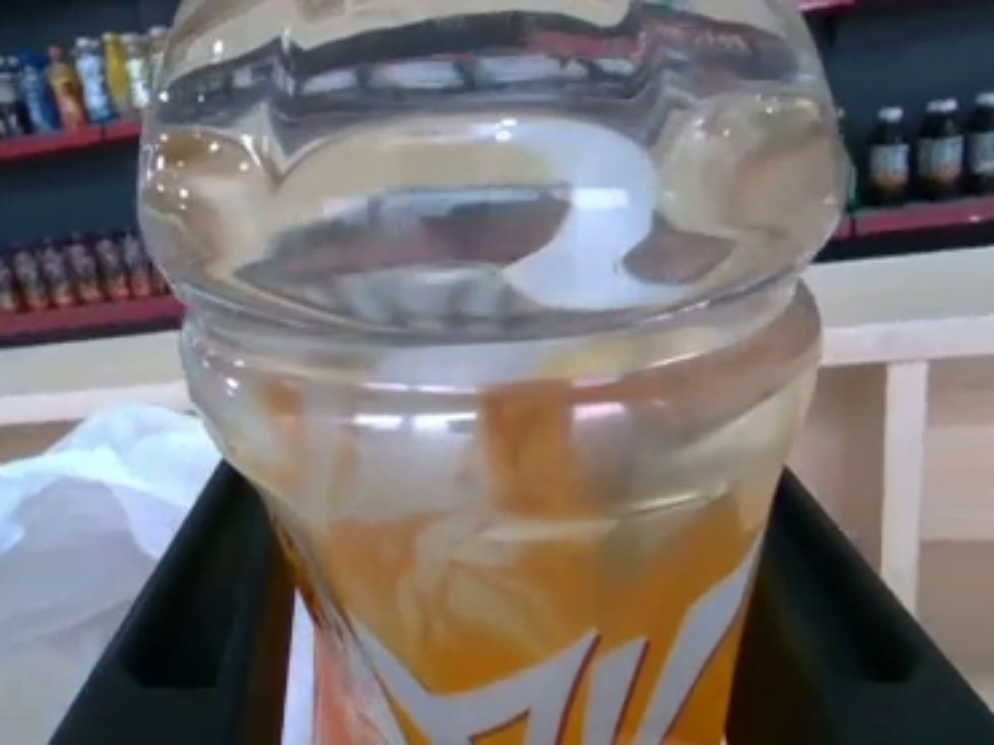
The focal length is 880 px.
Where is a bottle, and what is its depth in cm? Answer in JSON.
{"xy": [987, 121], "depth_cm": 158.4}
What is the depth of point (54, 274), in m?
1.986
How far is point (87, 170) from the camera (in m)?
2.125
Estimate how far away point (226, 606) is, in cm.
9.2
